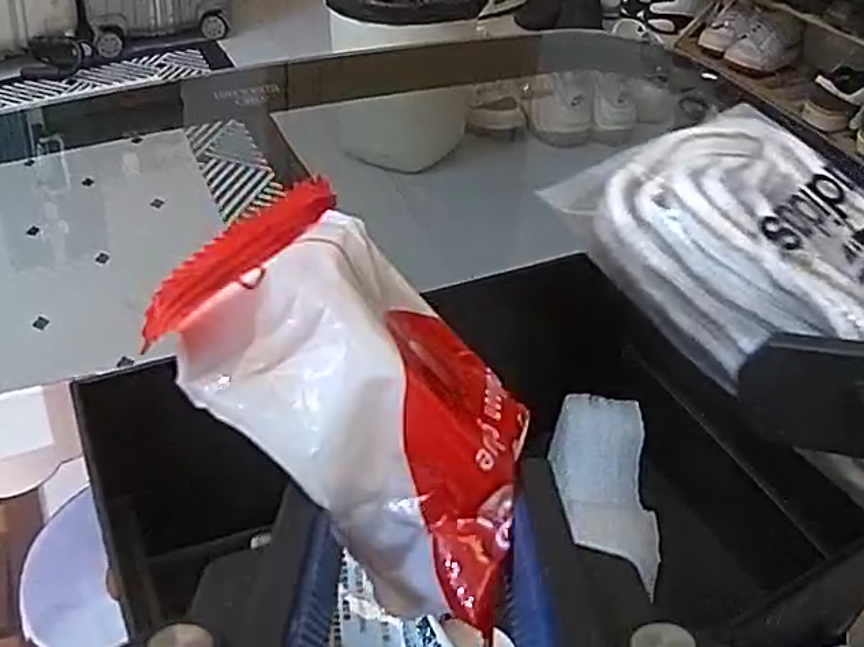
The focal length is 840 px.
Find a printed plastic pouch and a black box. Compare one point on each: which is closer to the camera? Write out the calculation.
Printed plastic pouch: at (305, 337), depth ≈ 11.2 cm
Black box: at (752, 528), depth ≈ 22.5 cm
Compare the depths: 11.2 < 22.5
Answer: printed plastic pouch
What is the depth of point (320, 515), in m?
0.106
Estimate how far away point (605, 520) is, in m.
0.201
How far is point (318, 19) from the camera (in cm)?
194.3
